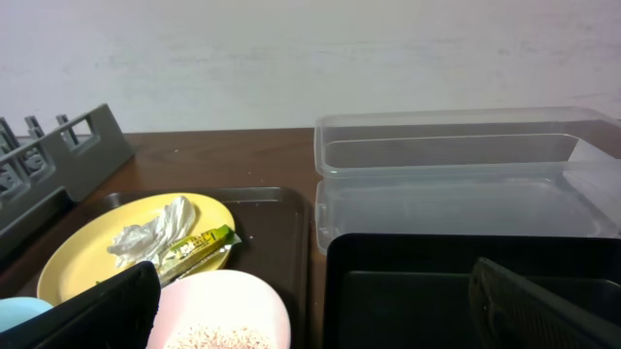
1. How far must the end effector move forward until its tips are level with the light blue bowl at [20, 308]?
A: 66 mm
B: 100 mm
B
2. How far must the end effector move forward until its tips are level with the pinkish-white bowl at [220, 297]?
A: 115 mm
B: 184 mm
A
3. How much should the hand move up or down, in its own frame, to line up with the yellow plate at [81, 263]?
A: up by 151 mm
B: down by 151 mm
B
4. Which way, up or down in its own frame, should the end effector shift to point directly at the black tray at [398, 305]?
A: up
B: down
B
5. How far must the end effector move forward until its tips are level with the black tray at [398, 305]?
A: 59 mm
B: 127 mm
B
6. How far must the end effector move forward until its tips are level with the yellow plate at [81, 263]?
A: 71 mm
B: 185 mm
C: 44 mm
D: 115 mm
B
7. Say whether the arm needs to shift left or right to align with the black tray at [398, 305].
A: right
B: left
A
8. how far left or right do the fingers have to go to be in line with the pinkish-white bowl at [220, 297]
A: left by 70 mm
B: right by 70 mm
A
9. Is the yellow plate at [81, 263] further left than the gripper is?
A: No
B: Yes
B
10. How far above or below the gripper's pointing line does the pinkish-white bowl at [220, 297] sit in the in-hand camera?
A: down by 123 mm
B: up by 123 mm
A
